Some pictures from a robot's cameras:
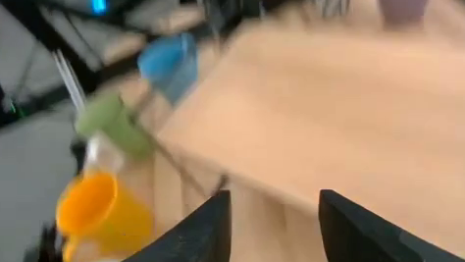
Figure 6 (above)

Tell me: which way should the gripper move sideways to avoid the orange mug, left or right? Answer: right
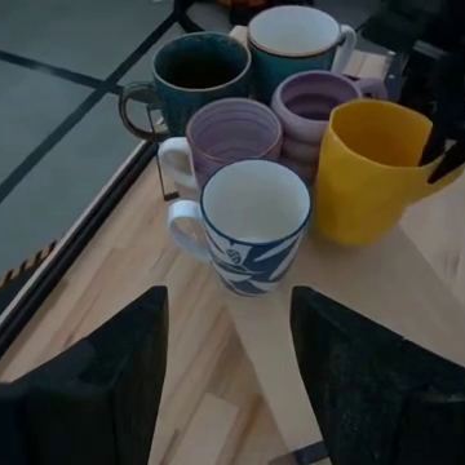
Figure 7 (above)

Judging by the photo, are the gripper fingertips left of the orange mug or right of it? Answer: left
